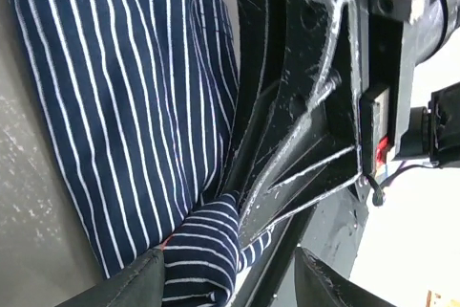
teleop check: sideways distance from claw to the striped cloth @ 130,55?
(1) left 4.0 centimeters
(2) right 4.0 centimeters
(1) left 4.0 centimeters

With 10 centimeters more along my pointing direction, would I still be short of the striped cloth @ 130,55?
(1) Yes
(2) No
(2) No

